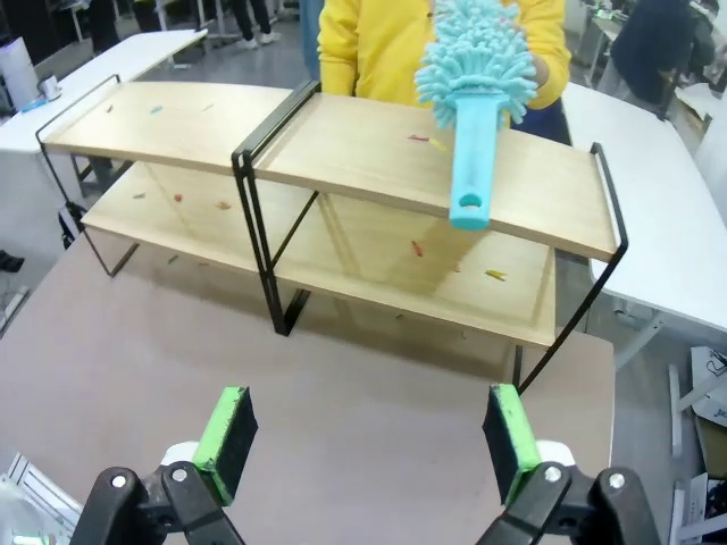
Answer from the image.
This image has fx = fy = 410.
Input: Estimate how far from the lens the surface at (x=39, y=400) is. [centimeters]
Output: 57.1 centimeters
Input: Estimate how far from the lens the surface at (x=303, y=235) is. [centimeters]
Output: 60.6 centimeters
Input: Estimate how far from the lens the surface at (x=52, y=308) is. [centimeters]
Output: 69.5 centimeters
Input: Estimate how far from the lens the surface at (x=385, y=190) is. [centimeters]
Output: 39.9 centimeters
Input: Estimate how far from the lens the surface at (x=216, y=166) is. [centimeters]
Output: 42.9 centimeters
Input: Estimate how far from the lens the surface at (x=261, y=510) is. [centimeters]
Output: 50.5 centimeters
